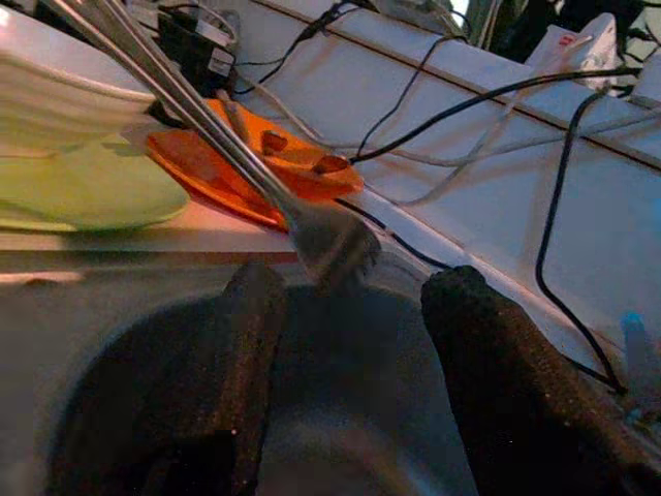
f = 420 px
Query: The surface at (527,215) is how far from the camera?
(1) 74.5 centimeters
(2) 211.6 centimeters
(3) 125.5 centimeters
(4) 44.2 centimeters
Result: 4
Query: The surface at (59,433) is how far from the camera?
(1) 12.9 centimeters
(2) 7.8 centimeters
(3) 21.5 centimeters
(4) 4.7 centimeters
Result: 1
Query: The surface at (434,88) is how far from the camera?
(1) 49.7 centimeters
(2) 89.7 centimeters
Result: 1
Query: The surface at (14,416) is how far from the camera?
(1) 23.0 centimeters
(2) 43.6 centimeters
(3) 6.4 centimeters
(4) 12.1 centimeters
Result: 4
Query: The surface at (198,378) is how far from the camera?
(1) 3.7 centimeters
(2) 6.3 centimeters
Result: 2
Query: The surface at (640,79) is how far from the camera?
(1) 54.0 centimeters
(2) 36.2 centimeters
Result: 2
